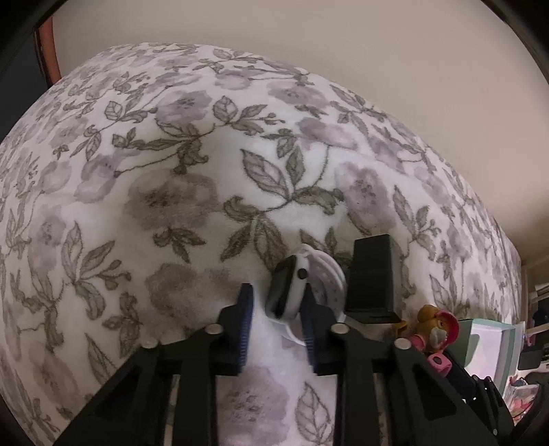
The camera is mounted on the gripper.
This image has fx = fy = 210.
(1) Is the distance from the camera to the surface at (296, 308) greater than the distance to the surface at (217, 229)? Format: JSON
Solution: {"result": false}
(2) Is the surface at (280, 65) more distant from the camera than 44 centimeters? Format: JSON
Solution: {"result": false}
(3) How far is the surface at (320, 389) located from the surface at (258, 413) (centimeters)? A rough figure will do. Format: JSON
Solution: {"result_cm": 4}
(4) In this photo, does the surface at (439, 300) lie less than 9 centimeters from the point the shot was taken from? Format: JSON
Solution: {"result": false}
(5) Length of the straight line joining the surface at (280, 65) and the surface at (217, 229) (centimeters)? A rough figure will do. Format: JSON
Solution: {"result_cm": 29}
(6) From the camera, how far is the surface at (320, 389) (centimeters)? A rough figure will do. Format: JSON
Solution: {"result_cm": 11}
